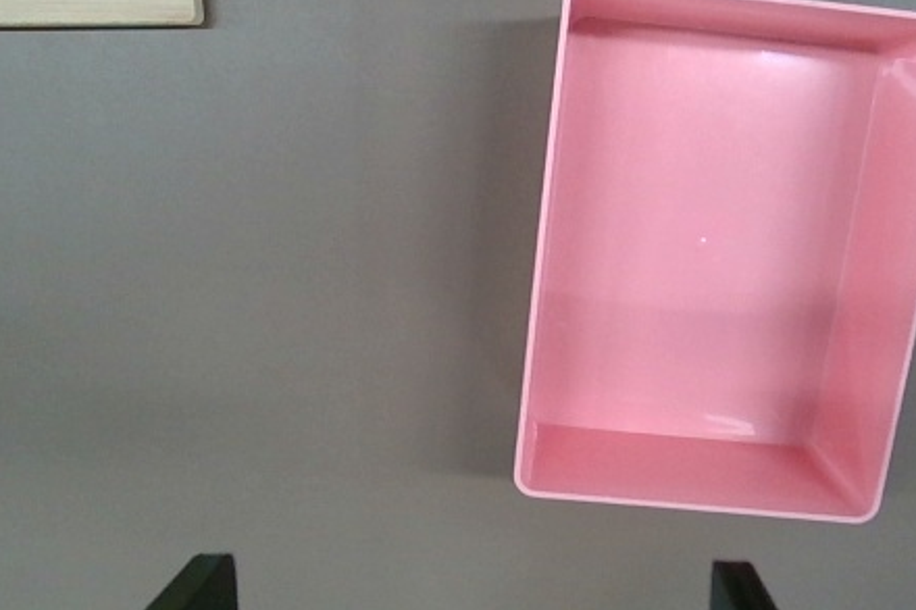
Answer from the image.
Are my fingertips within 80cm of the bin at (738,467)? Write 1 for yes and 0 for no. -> 1
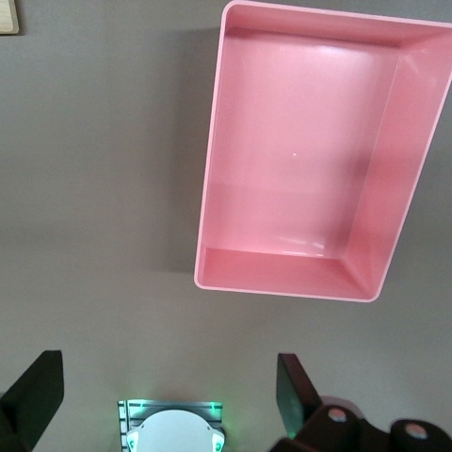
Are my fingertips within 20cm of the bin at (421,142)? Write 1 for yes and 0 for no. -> 0
